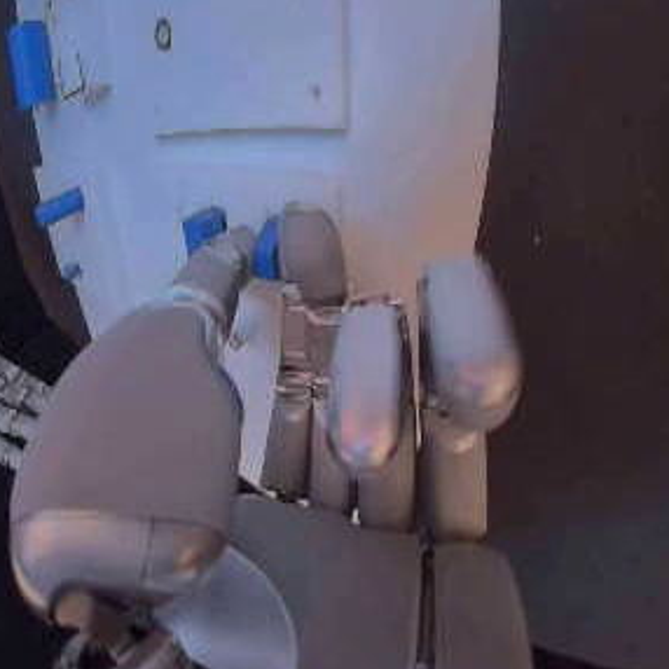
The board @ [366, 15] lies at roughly 9.0 centimeters from the camera.
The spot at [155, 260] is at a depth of 18.0 centimeters.
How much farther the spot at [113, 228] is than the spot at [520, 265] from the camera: 7.3 centimeters.
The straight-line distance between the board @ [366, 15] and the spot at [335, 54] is 1.7 centimeters.
